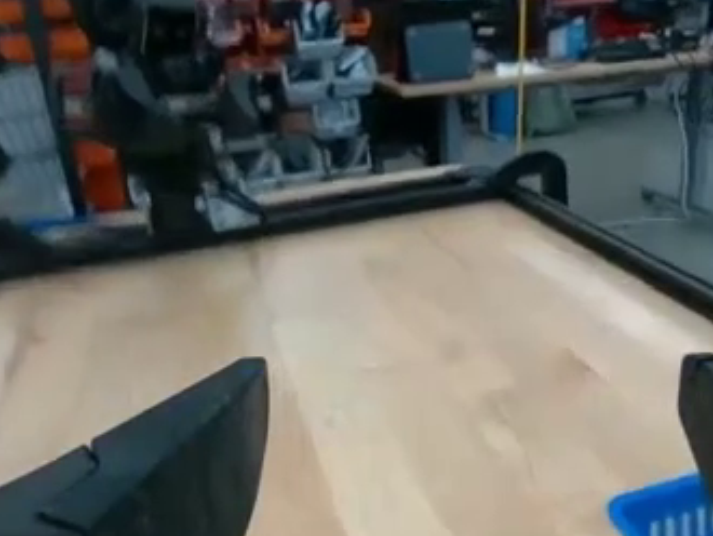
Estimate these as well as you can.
wrist cam up-down from the gripper's centerline to the blue bin seen at x=657, y=519: 5.1 inches down
the blue bin seen at x=657, y=519 ahead of fingertips along the approach axis: 4.7 inches
the blue bin seen at x=657, y=519 left-right offset from the jaws: 3.4 inches to the right
